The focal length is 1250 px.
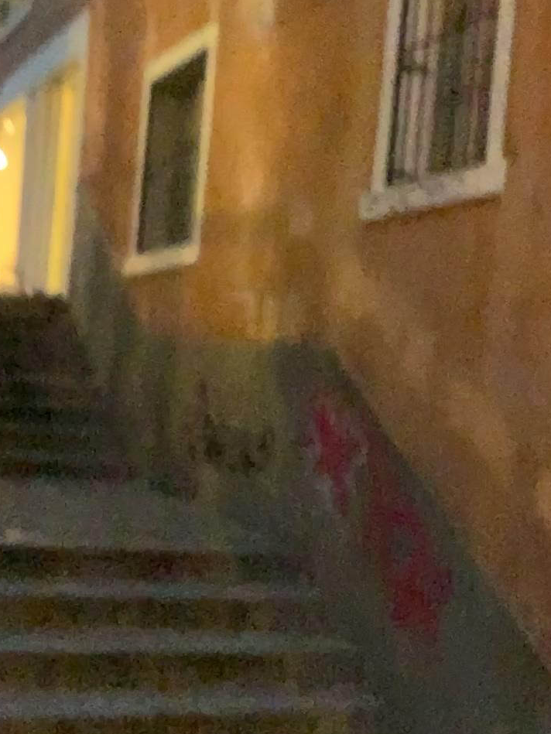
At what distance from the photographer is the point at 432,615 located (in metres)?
4.87

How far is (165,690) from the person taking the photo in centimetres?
478

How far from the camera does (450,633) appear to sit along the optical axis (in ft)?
15.6

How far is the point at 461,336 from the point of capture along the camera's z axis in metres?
4.90

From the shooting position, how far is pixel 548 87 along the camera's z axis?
454 cm

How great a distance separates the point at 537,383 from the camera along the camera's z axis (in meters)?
4.44

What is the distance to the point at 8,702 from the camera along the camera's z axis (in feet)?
14.6
